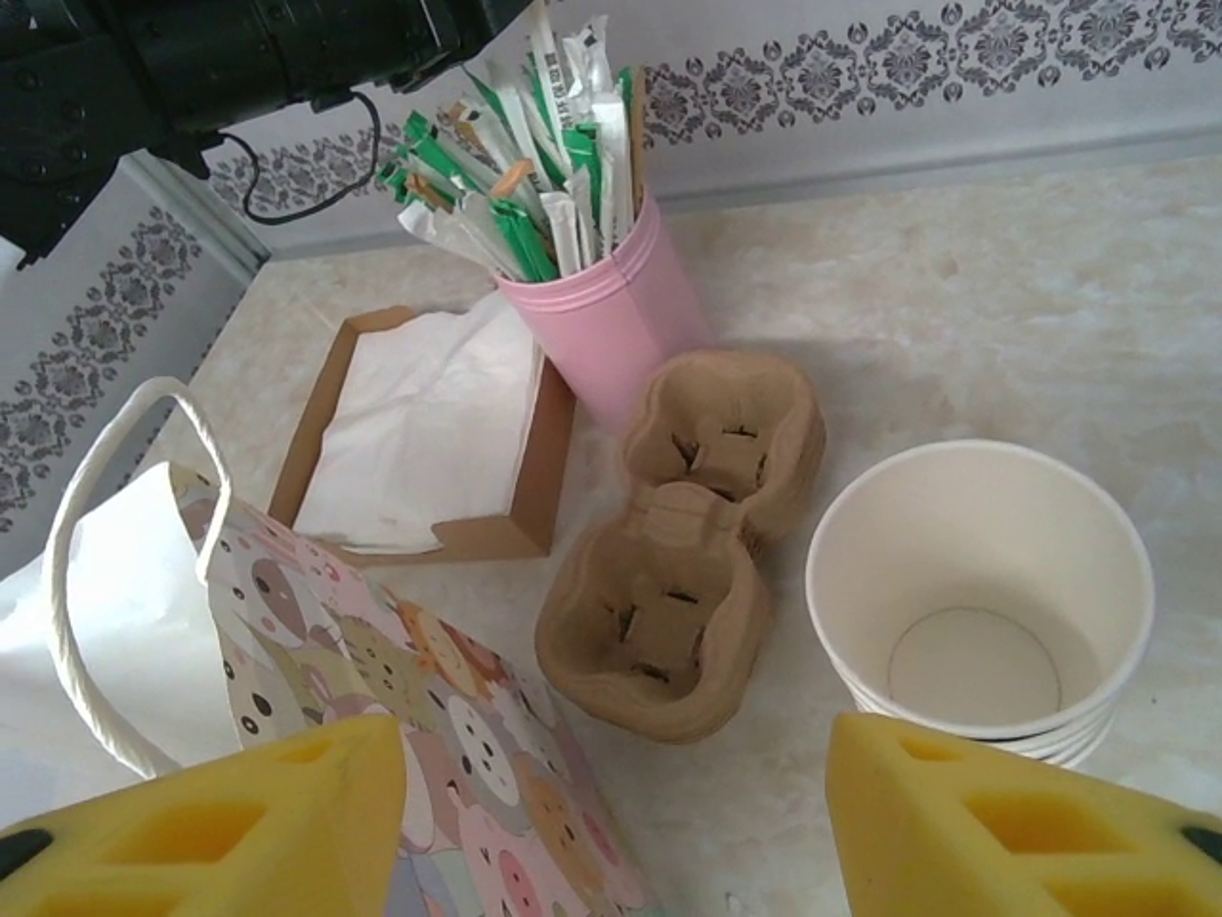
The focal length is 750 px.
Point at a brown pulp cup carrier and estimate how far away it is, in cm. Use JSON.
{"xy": [655, 619], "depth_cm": 40.9}
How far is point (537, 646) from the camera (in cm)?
37.9
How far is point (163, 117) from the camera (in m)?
0.281
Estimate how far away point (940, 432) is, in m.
0.443
